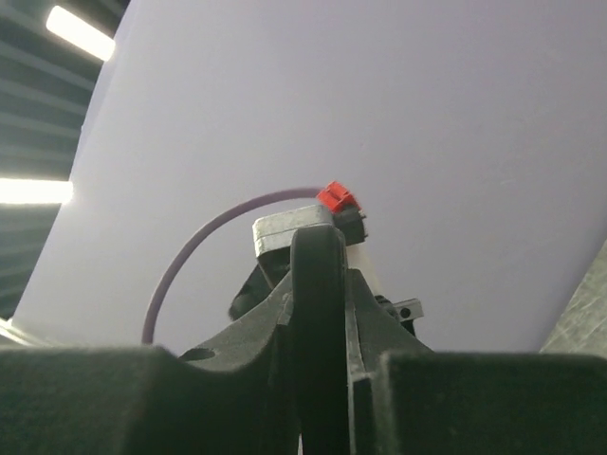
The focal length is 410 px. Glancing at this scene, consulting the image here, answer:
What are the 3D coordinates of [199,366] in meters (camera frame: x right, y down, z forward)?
(-0.016, 0.022, 0.067)

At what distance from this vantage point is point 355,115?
2.250 feet

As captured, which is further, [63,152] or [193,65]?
[63,152]

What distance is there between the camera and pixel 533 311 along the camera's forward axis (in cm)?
67.4

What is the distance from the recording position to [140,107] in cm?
74.5

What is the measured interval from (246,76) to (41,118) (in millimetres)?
2070

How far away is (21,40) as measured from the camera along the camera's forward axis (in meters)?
1.979

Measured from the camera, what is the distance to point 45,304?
0.819 metres

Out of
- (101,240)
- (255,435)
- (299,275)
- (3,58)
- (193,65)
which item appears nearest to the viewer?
(255,435)

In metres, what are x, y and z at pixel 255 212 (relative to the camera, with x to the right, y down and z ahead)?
(-0.082, -0.026, 0.732)

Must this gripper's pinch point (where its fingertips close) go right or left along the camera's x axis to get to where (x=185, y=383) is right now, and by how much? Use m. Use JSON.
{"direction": "left", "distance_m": 0.021}

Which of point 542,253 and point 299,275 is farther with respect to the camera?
point 542,253

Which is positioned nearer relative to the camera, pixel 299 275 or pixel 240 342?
pixel 240 342

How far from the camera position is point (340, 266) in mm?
106

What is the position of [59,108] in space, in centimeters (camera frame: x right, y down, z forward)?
(-132.7, -65.1, 236.3)

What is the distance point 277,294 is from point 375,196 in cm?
59.9

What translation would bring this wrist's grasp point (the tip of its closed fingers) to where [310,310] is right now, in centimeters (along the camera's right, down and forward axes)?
(-0.7, 0.2, -4.8)

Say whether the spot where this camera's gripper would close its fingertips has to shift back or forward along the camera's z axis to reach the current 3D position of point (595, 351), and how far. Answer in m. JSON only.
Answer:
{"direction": "forward", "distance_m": 0.370}

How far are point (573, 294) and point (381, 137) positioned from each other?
1.382 feet

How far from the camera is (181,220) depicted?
2.481 ft

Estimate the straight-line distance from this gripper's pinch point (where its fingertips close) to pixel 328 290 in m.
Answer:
0.047

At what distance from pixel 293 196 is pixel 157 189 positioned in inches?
9.66

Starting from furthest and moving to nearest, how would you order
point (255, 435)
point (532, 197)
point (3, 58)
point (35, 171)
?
point (35, 171) → point (3, 58) → point (532, 197) → point (255, 435)

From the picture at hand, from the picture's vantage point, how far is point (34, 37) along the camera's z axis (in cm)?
203.0

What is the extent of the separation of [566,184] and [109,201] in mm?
796

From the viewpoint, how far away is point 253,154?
72.1 cm
